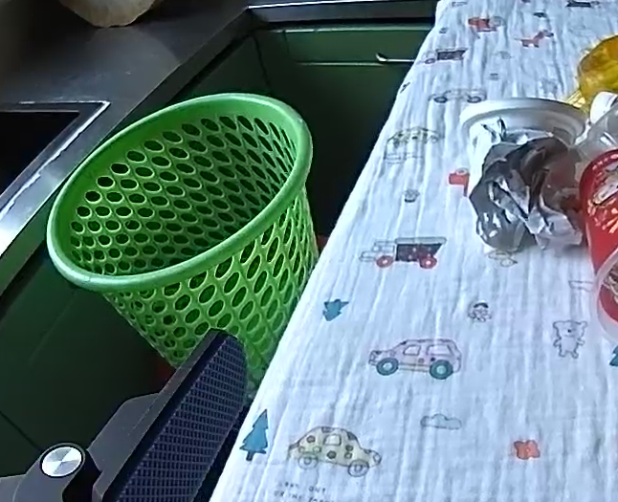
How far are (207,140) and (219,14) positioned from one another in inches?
14.15

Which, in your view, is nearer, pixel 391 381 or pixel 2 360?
pixel 391 381

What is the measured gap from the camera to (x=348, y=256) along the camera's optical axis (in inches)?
16.31

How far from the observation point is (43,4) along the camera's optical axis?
1.056 m

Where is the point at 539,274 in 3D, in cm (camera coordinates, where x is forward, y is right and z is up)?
(35.3, 14.4, -1.7)

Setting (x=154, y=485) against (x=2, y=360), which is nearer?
(x=154, y=485)

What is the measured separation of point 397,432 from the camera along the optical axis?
1.012 ft

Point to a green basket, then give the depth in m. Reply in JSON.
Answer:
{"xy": [191, 221], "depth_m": 0.689}

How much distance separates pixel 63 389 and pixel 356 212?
442 mm

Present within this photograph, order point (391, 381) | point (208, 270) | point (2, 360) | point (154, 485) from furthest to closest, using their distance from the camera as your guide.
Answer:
point (2, 360) > point (208, 270) > point (391, 381) > point (154, 485)

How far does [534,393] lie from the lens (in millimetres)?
298

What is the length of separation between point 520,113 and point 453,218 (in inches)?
3.55

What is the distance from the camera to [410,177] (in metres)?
0.455

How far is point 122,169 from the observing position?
24.47 inches

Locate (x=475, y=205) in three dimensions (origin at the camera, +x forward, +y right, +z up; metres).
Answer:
(0.366, 0.106, 0.029)

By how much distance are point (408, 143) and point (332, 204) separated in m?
0.641

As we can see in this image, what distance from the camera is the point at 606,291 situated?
11.14 inches

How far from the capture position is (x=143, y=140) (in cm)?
62.4
